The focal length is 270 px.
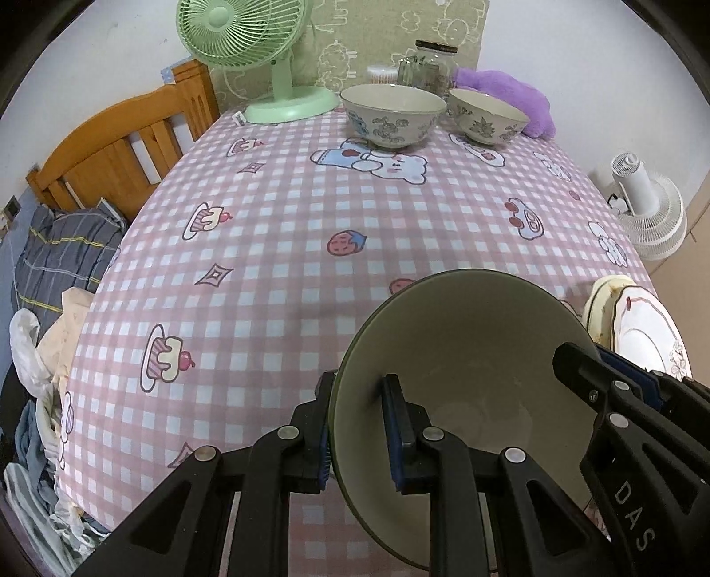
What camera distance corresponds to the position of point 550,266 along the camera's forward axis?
0.702ft

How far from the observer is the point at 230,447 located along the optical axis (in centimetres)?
14.0

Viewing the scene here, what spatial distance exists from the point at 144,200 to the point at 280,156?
2.220 ft

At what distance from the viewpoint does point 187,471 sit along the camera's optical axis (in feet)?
0.180

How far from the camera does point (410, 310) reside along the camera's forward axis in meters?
0.117

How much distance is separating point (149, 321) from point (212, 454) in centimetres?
17.6

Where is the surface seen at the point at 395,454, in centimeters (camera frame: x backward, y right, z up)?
(-7.3, 1.1, -4.3)

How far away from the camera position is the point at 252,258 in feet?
0.684

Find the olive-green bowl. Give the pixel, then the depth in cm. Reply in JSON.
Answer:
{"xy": [461, 368], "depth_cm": 13.9}

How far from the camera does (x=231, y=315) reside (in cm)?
18.3

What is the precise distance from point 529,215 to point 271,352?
29.3 cm

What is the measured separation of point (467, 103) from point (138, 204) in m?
0.922

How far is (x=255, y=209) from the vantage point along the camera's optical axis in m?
0.238

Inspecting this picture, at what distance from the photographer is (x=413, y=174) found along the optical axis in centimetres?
26.9

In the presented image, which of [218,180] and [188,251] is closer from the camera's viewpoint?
[188,251]

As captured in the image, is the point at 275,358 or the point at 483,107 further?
the point at 483,107

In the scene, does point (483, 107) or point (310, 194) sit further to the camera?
point (483, 107)

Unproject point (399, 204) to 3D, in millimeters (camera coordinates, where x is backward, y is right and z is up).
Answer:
(-242, 39, 99)
